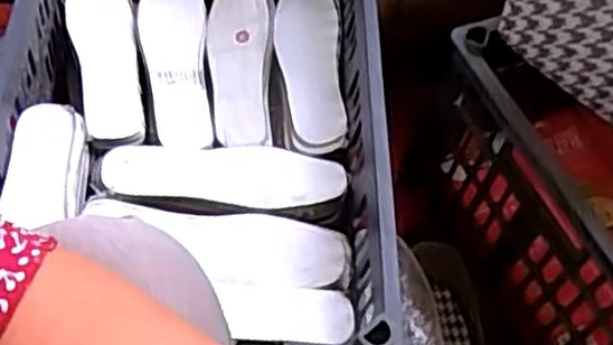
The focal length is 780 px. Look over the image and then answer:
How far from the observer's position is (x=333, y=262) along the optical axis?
27.39 inches

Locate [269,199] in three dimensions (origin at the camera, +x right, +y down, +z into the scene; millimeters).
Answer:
(-35, 25, 722)

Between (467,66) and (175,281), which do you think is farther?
(467,66)

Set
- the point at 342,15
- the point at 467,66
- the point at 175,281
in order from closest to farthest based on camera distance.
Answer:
1. the point at 175,281
2. the point at 467,66
3. the point at 342,15

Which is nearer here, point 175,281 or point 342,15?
point 175,281

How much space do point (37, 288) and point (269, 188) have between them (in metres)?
0.443

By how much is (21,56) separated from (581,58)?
0.498 metres

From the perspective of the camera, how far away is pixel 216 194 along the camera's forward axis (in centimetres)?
72.2

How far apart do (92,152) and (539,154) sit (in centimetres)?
41.8

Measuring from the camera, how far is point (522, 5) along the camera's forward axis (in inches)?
27.87

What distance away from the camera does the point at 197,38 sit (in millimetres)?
823

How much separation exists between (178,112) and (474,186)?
12.38 inches

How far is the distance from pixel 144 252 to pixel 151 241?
10 mm

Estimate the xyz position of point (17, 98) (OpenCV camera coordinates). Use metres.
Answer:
(-0.271, -0.069, 0.700)

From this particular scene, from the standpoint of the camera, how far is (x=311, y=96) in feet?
2.683

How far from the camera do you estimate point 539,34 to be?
2.343 ft

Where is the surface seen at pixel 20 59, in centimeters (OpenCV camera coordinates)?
(-27.1, -10.6, 70.7)

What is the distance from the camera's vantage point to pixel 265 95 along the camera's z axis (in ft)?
2.702

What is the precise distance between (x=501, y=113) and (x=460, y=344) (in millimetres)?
252

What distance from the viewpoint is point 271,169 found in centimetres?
74.5

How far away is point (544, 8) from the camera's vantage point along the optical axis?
0.692 m

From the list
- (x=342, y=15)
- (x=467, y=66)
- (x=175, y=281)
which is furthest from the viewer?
(x=342, y=15)
